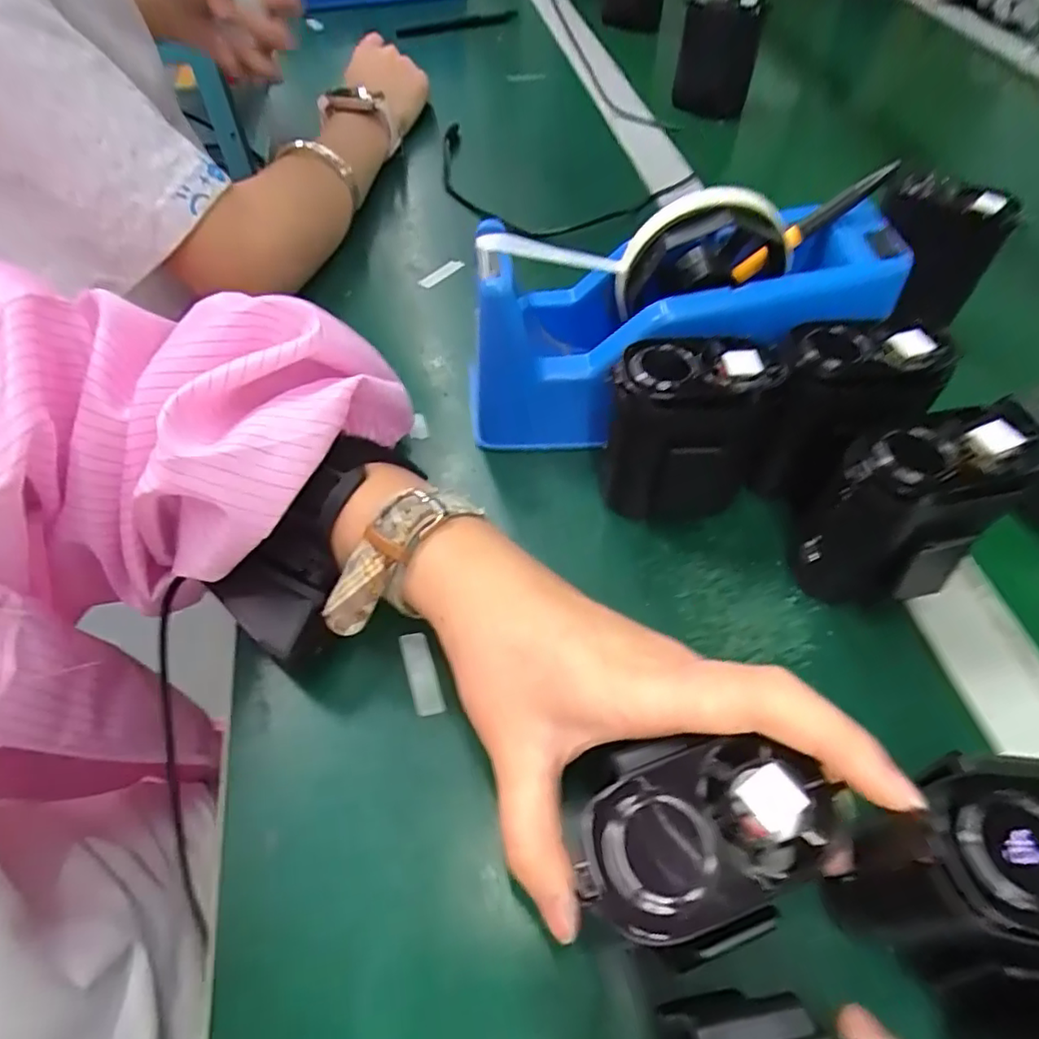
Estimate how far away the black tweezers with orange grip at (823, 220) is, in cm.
29.9
